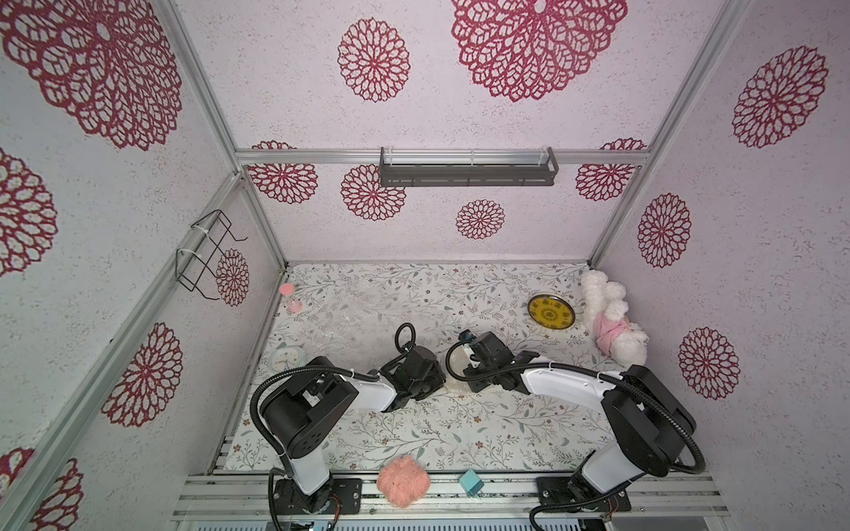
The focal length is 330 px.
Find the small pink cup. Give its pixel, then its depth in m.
(295, 305), 1.083 m
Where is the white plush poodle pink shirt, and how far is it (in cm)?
(606, 308), 93.8 cm
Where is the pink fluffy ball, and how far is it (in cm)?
(403, 481), 72.3 cm
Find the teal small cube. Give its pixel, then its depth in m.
(471, 482), 0.760 m
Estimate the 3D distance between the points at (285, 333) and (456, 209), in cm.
69.0
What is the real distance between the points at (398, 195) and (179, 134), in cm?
57.4
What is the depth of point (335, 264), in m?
1.238
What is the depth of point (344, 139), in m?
0.925
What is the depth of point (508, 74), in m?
0.806
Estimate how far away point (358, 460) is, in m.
0.808
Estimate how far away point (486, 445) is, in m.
0.831
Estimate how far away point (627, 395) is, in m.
0.463
